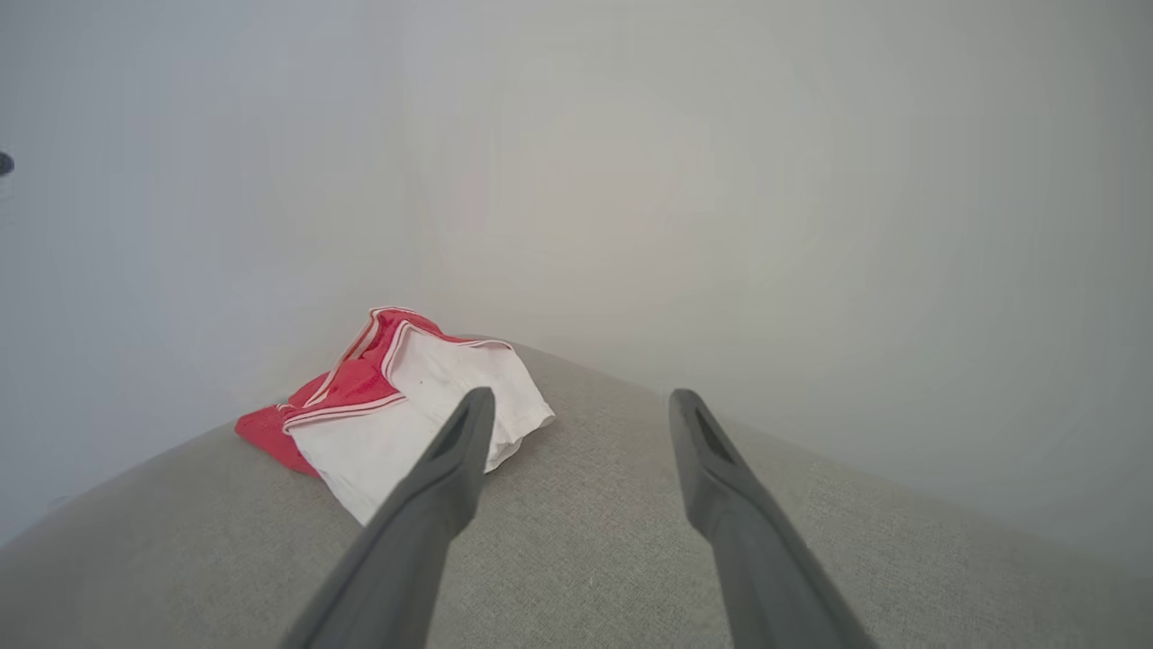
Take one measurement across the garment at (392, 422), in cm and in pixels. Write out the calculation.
Real size ≈ 16.4 cm
Edge pixels: (323, 479), (493, 341)
Size in pixels = √((493 - 323)² + (479 - 341)²) = 219 px
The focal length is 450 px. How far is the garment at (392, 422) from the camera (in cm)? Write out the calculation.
Distance = focal length × real size / size in pixels = 450 × 16.4 / 219 = 33.7 cm
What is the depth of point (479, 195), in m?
0.734
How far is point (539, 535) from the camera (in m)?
0.263
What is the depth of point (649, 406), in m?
0.391
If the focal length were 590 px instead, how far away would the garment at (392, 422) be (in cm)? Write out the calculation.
Distance = focal length × real size / size in pixels = 590 × 16.4 / 219 = 44.2 cm
